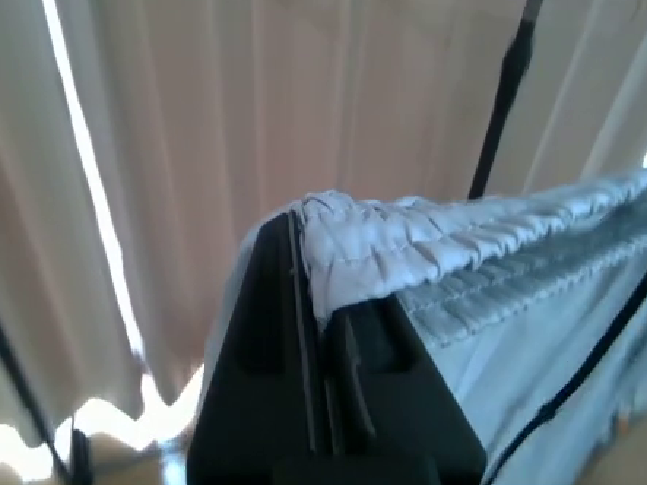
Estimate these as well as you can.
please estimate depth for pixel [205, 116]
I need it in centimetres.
Around 74.4 cm.
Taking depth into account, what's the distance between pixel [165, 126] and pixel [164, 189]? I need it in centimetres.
11.1 cm
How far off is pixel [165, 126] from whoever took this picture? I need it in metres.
0.751 m from the camera.
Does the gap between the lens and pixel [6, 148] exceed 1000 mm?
no
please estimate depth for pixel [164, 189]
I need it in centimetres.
About 80.6 cm from the camera.
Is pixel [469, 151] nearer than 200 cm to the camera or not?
yes
